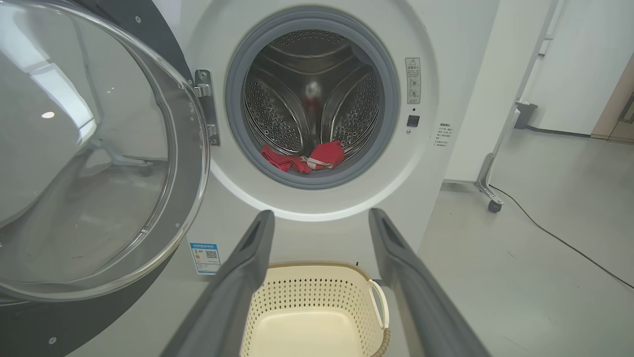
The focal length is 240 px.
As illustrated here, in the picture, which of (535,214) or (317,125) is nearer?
(317,125)

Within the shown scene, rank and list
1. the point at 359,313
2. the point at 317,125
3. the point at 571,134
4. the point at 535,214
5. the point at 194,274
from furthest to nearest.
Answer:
1. the point at 571,134
2. the point at 535,214
3. the point at 317,125
4. the point at 194,274
5. the point at 359,313

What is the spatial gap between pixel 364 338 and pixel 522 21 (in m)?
1.158

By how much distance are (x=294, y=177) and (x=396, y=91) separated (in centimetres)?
25.2

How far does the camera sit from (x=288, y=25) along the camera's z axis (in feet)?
1.258

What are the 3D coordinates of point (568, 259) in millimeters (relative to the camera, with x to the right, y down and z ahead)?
(882, 247, 810)

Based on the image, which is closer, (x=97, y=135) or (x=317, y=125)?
(x=97, y=135)

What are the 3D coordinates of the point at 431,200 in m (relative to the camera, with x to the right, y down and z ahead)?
(0.247, 0.023, 0.525)

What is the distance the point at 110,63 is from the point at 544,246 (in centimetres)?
127.3

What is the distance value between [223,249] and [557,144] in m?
3.029

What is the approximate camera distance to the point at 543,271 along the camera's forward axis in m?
0.752

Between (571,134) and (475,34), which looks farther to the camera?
(571,134)

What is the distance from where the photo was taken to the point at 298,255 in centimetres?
58.2

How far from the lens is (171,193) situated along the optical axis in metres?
0.334

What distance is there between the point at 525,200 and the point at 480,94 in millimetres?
618

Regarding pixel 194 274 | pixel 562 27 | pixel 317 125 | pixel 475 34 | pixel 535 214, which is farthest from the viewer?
pixel 562 27

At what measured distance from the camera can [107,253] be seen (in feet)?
0.832

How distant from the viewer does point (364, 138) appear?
51.3 cm

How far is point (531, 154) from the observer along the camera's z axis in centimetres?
182.6

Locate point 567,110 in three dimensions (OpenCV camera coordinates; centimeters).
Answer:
(250.5, -79.3, 230.8)

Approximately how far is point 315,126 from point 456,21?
0.462 metres

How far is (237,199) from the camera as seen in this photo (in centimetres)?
50.3

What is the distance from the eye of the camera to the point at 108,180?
263 millimetres
